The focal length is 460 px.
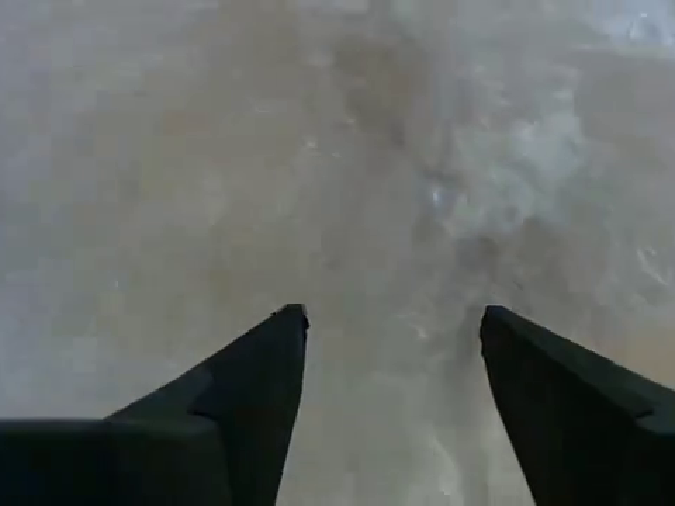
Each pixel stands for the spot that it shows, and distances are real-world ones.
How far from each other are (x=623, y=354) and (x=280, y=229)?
85mm

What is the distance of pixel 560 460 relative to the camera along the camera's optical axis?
71mm

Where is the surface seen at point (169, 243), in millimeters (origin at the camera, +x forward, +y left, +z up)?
(105, 38, 2)

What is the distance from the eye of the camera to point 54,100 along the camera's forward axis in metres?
0.101

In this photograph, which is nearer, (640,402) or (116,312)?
(640,402)

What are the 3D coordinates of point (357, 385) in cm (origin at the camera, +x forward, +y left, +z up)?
(10.8, -0.5, -3.2)

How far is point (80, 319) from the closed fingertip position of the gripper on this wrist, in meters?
0.078

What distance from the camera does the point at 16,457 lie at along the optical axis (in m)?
0.035

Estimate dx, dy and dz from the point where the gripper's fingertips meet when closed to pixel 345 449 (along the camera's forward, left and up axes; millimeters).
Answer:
(3, 16, -29)

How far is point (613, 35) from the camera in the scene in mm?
89

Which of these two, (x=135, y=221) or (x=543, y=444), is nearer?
(x=543, y=444)

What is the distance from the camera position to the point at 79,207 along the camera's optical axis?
0.341 feet

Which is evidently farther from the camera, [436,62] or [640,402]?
[436,62]

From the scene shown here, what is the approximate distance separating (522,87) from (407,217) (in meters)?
0.036

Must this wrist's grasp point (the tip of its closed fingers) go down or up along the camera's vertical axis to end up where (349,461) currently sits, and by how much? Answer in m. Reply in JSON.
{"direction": "down", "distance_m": 0.032}

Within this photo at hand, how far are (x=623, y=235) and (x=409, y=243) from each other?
0.048 metres

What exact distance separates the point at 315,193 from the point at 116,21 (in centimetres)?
5.4

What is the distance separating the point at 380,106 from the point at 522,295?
5.3 centimetres

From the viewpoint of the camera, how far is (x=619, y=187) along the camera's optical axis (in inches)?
3.73

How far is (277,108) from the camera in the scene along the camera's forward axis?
0.320 feet

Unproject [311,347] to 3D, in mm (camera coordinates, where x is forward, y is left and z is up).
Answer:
(107, 6, -22)

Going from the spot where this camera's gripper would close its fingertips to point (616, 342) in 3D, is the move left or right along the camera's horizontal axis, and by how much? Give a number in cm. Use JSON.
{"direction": "right", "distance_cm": 4.7}

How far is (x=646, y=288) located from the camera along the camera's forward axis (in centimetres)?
9.9

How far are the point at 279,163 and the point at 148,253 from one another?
0.121 feet

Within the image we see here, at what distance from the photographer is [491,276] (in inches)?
3.96
